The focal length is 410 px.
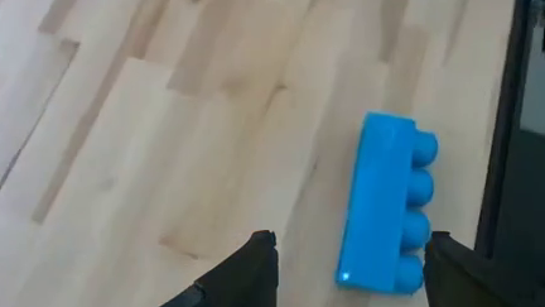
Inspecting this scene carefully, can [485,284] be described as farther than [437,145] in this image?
No

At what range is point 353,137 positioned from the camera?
33.2 cm

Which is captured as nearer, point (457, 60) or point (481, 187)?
point (481, 187)

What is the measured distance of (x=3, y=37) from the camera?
38.8 centimetres

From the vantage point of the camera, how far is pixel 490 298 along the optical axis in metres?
0.067

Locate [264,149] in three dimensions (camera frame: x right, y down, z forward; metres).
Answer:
(-0.006, -0.003, 0.333)

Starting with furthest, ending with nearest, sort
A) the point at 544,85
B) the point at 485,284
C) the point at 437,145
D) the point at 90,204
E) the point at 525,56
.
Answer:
the point at 544,85 > the point at 525,56 > the point at 90,204 > the point at 437,145 > the point at 485,284

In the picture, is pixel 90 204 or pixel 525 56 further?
pixel 525 56

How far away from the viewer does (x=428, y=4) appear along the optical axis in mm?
374

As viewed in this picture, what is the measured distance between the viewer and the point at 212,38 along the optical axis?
1.227ft

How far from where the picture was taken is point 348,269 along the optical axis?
0.265 metres

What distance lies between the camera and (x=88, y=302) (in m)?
0.299

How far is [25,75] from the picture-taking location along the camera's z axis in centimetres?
37.2

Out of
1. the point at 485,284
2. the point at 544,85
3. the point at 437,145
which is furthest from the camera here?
the point at 544,85

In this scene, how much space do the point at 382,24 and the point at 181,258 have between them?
0.264 metres

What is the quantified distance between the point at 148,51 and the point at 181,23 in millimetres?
39

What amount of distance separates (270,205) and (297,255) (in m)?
0.044

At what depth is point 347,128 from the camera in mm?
335

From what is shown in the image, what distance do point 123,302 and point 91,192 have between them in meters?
0.089

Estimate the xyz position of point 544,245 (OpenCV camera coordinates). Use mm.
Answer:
(753, 254, 1043)

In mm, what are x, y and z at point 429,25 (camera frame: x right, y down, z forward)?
(143, -116, 366)

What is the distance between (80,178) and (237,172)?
12.3 cm

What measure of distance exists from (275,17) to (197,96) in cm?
10.3
